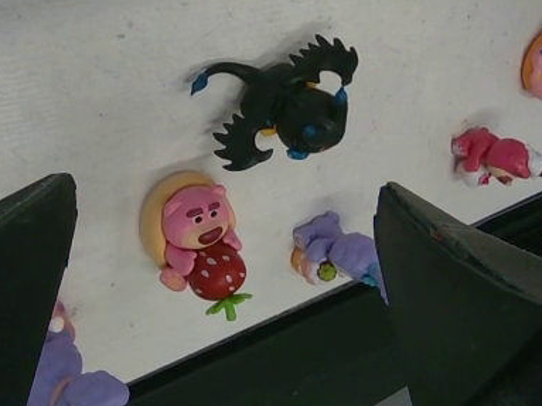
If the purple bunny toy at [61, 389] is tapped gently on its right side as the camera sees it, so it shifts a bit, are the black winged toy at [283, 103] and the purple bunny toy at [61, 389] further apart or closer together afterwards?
further apart
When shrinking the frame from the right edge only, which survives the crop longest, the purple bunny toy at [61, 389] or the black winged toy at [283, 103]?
the purple bunny toy
